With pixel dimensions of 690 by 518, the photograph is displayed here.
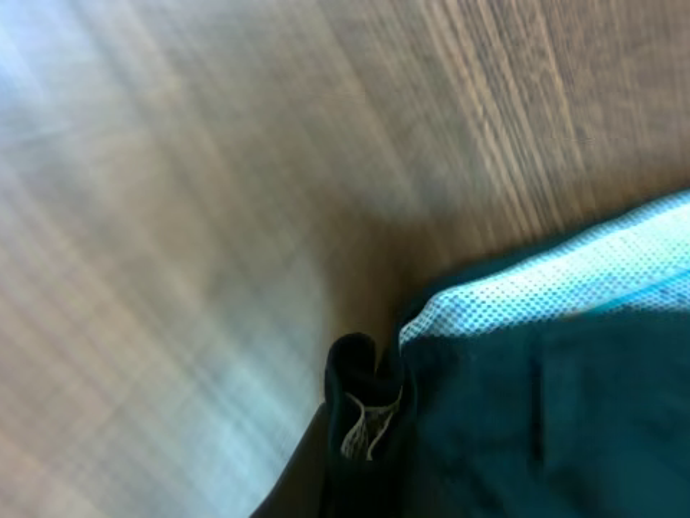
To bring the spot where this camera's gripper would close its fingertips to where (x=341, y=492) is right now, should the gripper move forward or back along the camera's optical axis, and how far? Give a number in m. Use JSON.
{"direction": "back", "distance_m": 0.035}

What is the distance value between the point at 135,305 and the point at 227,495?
0.070 m

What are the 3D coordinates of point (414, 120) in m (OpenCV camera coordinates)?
(0.014, -0.028, 0.095)

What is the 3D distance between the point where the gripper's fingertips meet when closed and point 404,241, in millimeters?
41

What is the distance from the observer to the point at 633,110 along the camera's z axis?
0.330ft

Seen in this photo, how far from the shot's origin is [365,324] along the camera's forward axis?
0.380 ft

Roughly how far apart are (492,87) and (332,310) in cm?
6.1

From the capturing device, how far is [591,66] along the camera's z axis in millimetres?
95

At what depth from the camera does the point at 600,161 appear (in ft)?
0.344

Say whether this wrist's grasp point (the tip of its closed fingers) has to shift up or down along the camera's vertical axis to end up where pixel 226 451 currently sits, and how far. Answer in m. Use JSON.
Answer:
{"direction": "down", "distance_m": 0.020}

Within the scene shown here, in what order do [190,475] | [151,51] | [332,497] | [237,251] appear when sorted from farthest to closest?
[190,475]
[237,251]
[151,51]
[332,497]

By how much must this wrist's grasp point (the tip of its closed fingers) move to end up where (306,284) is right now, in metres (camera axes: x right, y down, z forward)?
(-0.012, -0.028, 0.014)

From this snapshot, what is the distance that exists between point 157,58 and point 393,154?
0.047 metres

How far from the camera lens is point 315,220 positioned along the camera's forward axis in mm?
102

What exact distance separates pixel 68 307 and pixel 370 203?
70mm

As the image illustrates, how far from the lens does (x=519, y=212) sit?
10.8 cm

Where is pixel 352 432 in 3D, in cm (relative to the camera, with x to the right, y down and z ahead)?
(0.1, 2.9, 7.7)

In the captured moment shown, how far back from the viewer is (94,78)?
3.28 inches

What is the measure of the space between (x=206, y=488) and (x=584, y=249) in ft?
0.403

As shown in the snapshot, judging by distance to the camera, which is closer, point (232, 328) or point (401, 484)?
point (401, 484)

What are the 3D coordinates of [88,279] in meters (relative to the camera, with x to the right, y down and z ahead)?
(-0.055, 0.004, 0.101)

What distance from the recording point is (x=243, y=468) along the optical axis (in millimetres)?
135

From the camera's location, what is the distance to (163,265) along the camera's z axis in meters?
0.102

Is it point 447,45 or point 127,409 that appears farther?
point 127,409

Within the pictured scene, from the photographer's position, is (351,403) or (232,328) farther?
(232,328)

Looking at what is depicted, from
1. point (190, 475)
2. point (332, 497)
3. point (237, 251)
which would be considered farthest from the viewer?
point (190, 475)

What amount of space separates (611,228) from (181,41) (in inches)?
4.03
